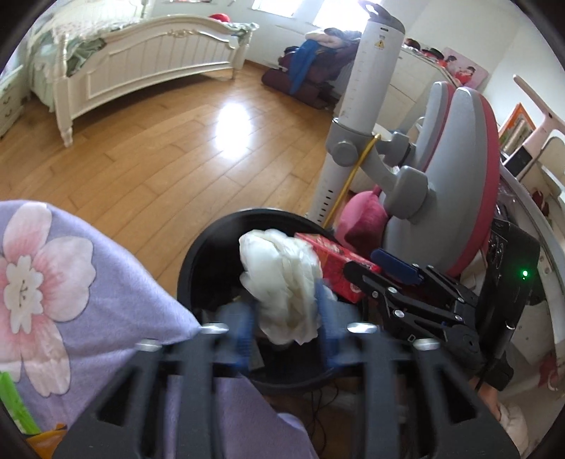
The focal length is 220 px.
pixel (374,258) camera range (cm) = 20.5
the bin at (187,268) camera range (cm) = 24.2
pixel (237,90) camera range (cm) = 169.3
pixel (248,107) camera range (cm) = 152.2
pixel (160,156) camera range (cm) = 91.2
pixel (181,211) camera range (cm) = 78.9
